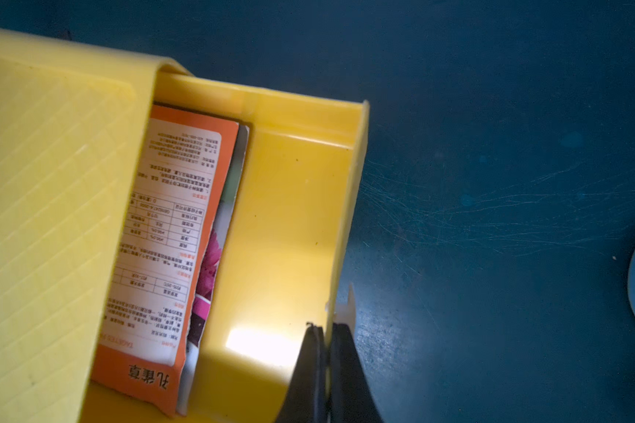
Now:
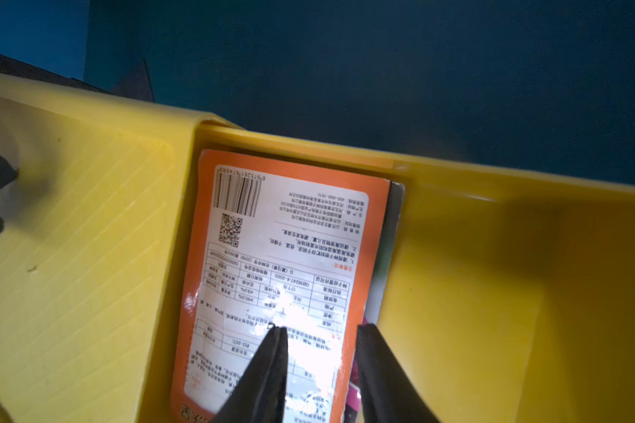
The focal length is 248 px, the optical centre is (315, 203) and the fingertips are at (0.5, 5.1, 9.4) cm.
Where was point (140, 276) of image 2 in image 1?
[94, 219]
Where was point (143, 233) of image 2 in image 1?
[97, 176]
